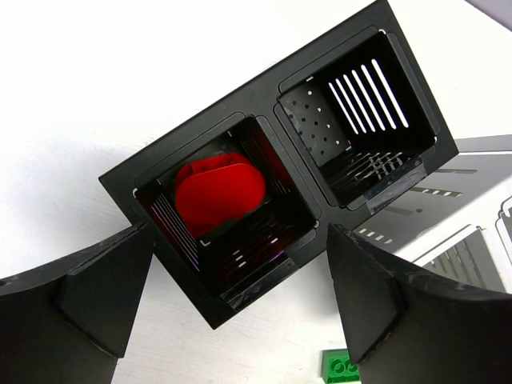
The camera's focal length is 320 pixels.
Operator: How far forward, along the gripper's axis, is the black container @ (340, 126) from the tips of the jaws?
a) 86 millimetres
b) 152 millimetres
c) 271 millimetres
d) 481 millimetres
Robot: b) 152 millimetres
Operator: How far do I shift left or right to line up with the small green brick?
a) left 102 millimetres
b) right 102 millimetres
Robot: b) right 102 millimetres
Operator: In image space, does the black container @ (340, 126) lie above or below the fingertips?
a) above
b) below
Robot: a) above
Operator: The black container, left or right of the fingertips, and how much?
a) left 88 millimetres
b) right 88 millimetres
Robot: b) right 88 millimetres
